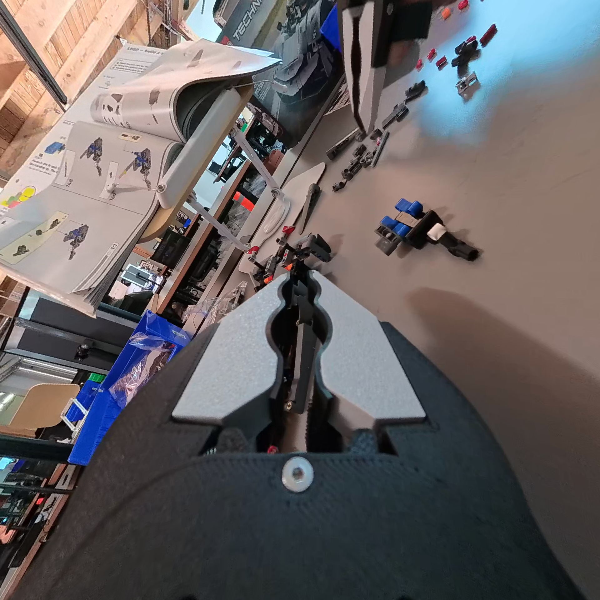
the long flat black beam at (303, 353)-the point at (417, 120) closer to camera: the long flat black beam at (303, 353)
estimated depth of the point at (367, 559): 3.9 cm
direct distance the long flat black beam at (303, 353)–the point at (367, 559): 17.3 cm
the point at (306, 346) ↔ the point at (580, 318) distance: 16.1 cm
